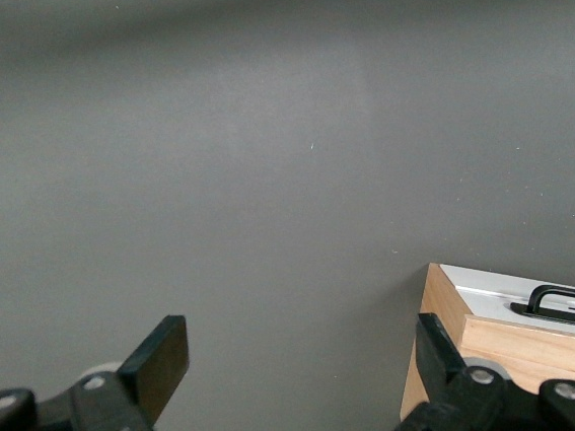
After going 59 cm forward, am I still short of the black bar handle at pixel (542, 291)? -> no
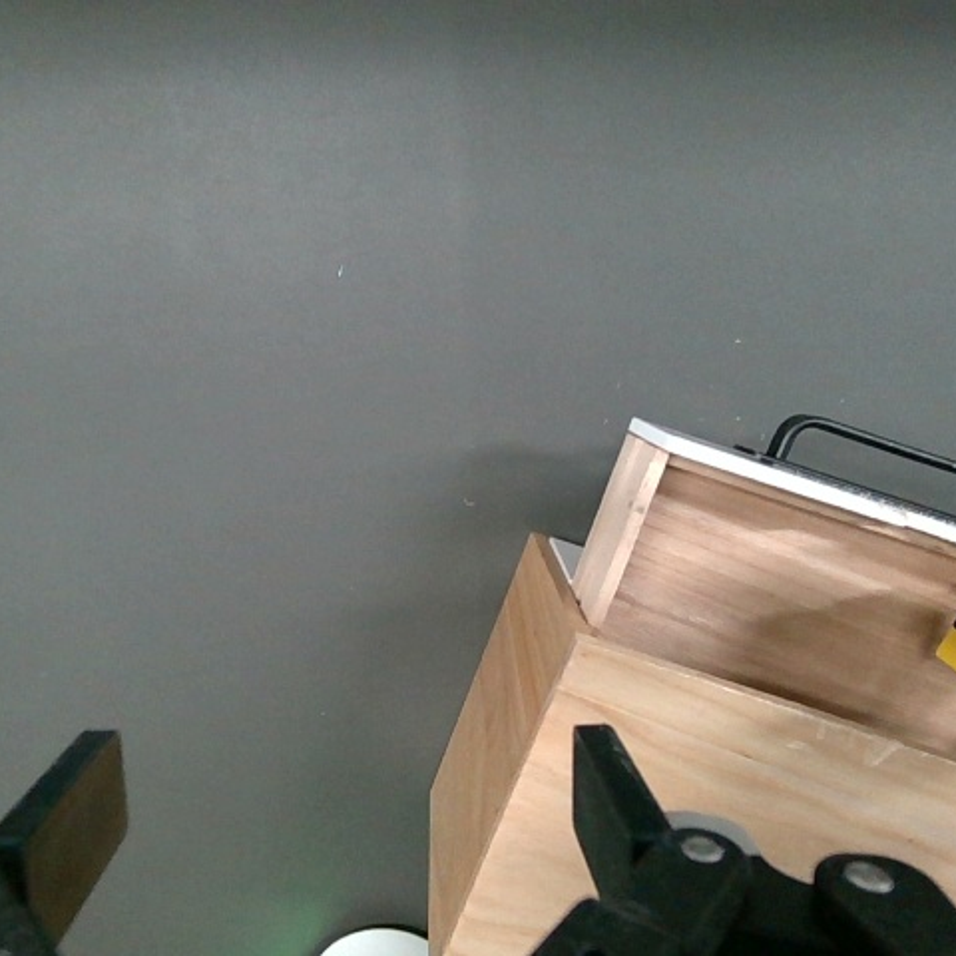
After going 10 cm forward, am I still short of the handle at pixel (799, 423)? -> yes
